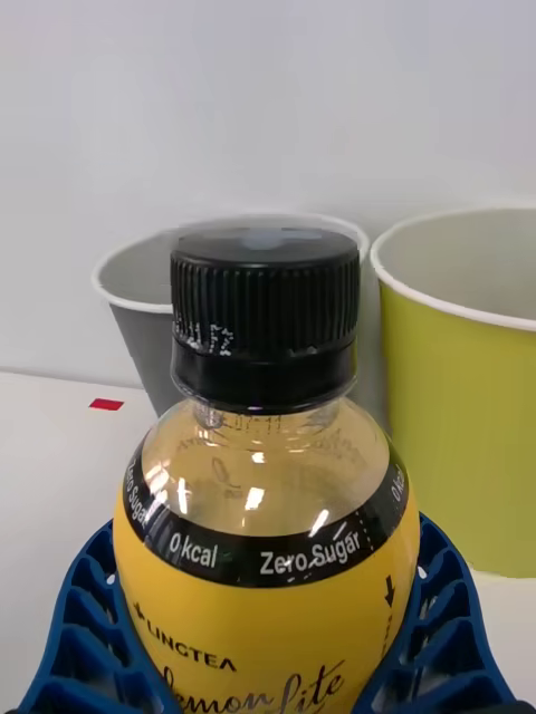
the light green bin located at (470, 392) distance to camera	0.25m
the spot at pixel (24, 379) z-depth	0.66m
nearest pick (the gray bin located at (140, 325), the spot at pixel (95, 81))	The gray bin located at (140, 325)
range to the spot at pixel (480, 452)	0.27m
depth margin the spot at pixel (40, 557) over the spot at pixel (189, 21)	0.06m
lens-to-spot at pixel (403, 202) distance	0.37m
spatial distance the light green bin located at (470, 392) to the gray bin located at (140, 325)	0.21m
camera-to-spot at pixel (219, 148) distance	0.38m
